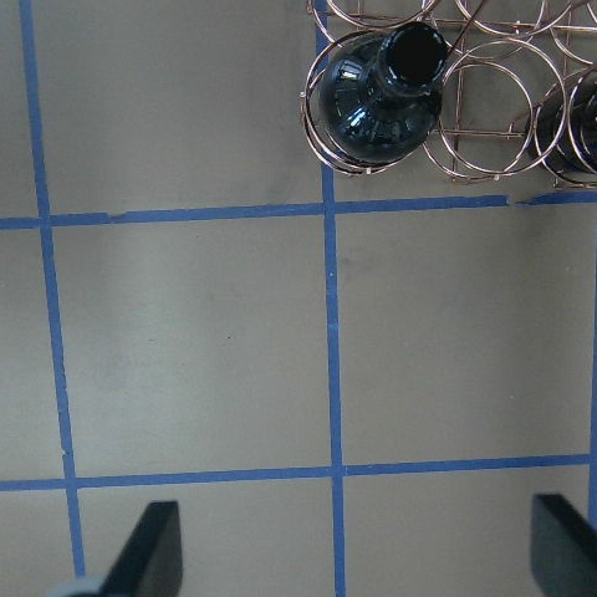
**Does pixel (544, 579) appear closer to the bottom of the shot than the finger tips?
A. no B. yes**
B

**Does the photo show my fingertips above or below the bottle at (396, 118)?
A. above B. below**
B

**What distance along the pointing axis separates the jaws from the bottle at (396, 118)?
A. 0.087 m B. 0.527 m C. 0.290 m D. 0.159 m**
D

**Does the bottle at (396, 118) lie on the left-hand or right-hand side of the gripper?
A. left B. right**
B

